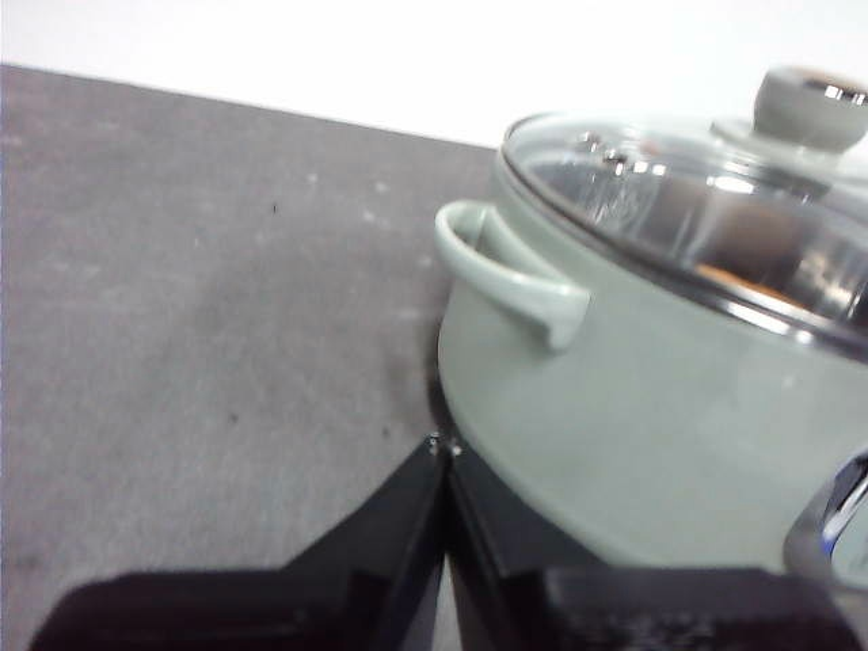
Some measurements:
For this image, determine the depth of the steamer at (x=638, y=408).
Answer: Approximately 20.9 centimetres.
The gripper needs to line up with the steamer at (x=638, y=408); what side-to-side move does that take?
Answer: About 6.6 centimetres right.
